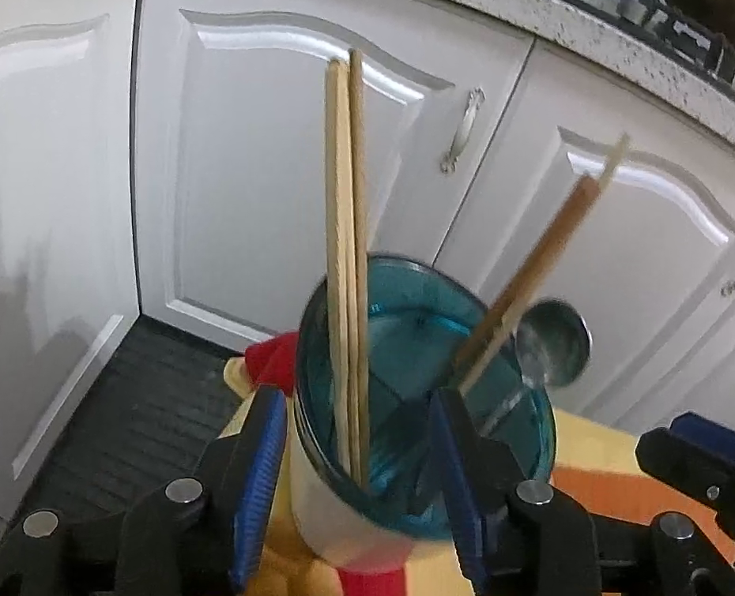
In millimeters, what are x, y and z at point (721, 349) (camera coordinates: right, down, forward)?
(570, 86, 631)

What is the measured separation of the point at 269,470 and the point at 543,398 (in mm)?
161

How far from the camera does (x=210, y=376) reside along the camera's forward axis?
2.824ft

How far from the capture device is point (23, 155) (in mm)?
386

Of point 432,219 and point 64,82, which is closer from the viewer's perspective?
point 64,82

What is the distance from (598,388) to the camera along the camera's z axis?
0.75m

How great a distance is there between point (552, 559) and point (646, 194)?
22.17 inches

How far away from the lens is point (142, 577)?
5.6cm

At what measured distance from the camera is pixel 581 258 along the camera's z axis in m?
0.59

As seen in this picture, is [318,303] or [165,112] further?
[165,112]

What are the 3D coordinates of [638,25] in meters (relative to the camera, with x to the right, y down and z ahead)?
(0.338, -0.334, 0.465)

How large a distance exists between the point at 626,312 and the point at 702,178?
0.23 m

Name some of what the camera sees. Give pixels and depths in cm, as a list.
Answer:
- metal spoon [552, 339]: 20.7 cm

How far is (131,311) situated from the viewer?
81.4cm

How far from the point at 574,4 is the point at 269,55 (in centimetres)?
34.3

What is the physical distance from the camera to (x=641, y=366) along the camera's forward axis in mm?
690

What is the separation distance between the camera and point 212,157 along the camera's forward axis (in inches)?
23.61
